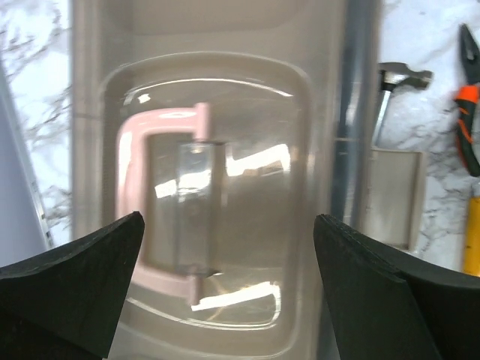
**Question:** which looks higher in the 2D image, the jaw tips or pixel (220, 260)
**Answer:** The jaw tips.

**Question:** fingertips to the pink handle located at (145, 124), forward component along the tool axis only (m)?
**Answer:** 0.061 meters.

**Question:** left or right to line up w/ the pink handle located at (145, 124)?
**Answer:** Left.

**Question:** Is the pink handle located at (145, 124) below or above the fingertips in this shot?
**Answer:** Above.

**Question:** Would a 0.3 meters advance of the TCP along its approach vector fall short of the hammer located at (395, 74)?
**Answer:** No.

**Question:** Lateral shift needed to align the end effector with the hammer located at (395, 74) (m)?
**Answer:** 0.174 meters to the right.

